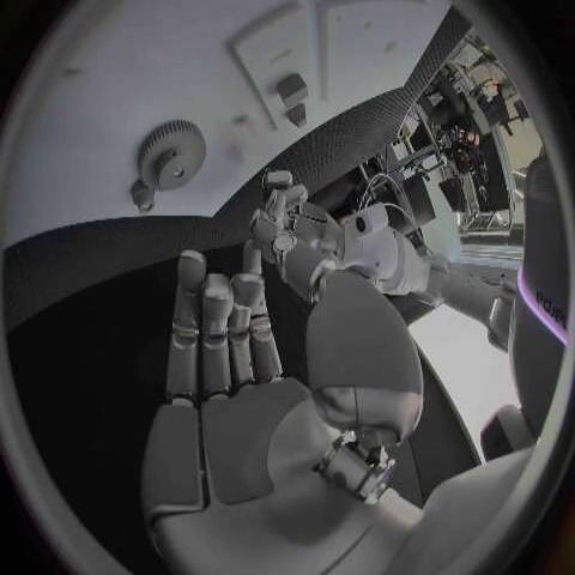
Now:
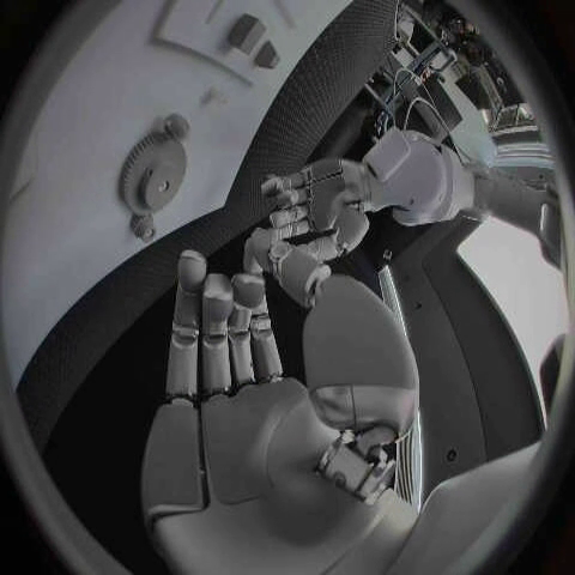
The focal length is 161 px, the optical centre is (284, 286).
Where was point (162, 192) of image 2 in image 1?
[175, 176]
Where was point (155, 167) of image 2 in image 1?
[179, 151]
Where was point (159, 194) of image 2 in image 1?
[172, 177]
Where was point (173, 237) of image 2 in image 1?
[160, 222]
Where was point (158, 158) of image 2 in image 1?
[184, 146]
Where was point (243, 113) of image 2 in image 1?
[261, 146]
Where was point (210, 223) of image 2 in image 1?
[195, 226]
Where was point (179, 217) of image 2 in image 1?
[173, 206]
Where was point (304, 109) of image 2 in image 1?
[308, 165]
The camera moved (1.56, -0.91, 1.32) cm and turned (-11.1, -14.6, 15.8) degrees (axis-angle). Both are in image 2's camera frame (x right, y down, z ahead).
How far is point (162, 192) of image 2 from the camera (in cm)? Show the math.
Match in image 1: (175, 176)
Lens distortion: too large to triangulate
Depth by eye ~ 10.1 cm
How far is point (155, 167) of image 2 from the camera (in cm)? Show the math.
Match in image 1: (179, 151)
Lens distortion: too large to triangulate
Depth by eye ~ 8.3 cm
